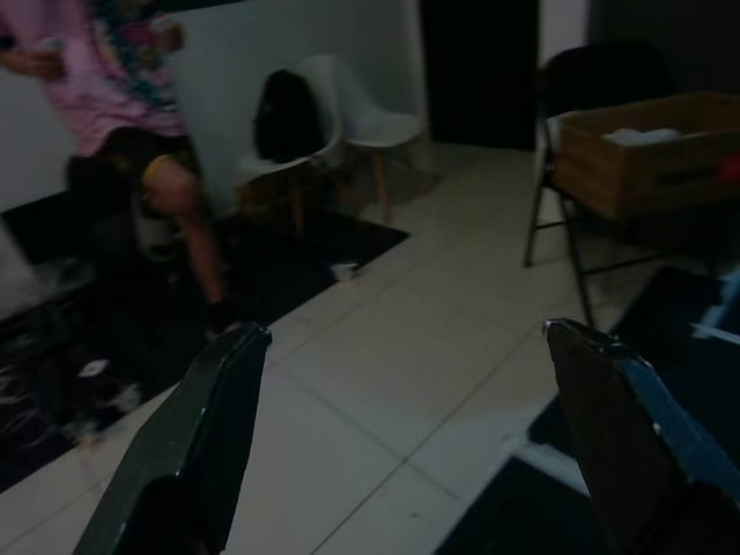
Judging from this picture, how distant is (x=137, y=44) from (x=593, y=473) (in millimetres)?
1526

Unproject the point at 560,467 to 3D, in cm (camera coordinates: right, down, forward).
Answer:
(39.9, 41.9, 102.0)

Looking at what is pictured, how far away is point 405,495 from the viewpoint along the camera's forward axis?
1035 millimetres

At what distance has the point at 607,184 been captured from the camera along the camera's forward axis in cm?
110.3

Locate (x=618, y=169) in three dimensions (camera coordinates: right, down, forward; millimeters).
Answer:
(541, -232, 1056)

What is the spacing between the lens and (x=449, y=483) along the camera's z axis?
3.408 feet

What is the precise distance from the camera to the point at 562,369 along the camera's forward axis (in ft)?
0.34

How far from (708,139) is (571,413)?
3.857 feet

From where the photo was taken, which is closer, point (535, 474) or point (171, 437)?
point (171, 437)

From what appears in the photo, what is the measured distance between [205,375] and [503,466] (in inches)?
43.12

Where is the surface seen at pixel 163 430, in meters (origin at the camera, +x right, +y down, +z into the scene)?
(-0.032, 0.024, 0.071)

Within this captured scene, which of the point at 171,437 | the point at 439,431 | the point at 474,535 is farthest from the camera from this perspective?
the point at 439,431

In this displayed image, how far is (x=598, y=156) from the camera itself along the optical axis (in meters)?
1.12

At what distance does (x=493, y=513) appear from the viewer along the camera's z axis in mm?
963

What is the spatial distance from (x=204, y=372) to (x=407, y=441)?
113.7cm

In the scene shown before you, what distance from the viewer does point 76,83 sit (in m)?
1.22

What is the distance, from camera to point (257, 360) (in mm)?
99

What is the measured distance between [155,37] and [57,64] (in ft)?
0.82

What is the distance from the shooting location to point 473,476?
1043 mm

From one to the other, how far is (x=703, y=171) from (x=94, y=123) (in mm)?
1503

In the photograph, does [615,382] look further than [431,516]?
No

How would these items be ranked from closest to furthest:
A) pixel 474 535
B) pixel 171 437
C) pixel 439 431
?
pixel 171 437 → pixel 474 535 → pixel 439 431
